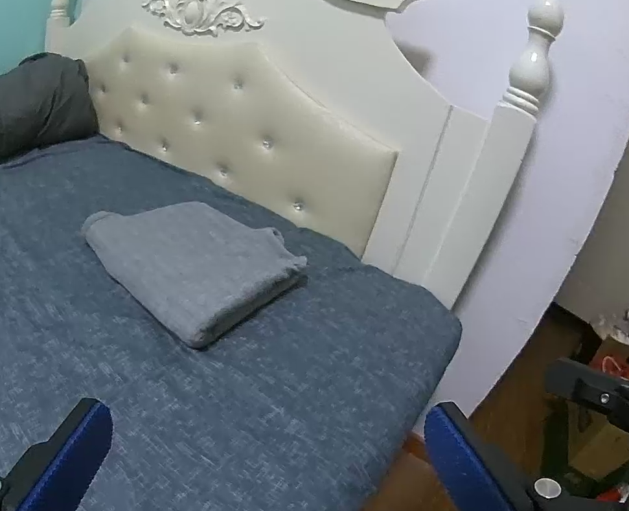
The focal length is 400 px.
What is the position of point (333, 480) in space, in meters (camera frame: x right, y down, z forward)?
(0.025, 0.231, 0.364)

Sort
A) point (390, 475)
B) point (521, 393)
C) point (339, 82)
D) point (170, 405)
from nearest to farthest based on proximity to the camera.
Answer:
point (170, 405) < point (339, 82) < point (390, 475) < point (521, 393)

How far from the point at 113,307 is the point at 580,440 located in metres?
1.20

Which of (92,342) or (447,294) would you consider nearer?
(92,342)

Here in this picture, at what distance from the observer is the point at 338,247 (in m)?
0.73

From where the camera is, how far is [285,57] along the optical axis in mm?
685

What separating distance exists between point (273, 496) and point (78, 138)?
1025 millimetres

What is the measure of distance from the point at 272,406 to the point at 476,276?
0.49 m

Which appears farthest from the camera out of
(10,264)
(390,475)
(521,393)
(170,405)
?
(521,393)

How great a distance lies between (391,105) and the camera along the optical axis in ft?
2.08

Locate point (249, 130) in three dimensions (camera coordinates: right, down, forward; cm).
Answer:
(-12.5, -25.3, 76.6)

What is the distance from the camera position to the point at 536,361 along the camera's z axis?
1.45 meters

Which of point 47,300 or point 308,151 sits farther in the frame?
point 308,151

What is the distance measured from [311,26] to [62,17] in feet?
3.12

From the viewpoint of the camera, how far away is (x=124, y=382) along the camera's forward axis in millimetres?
406

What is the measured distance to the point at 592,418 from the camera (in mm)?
880

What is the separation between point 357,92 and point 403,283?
0.34 meters

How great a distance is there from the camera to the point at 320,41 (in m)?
0.64

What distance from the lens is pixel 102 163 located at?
824mm

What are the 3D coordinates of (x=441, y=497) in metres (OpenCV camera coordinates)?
(0.351, 0.615, 0.861)

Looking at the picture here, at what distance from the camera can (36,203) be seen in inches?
25.55

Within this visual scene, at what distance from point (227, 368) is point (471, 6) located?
72.0cm

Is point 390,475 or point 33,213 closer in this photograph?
point 33,213
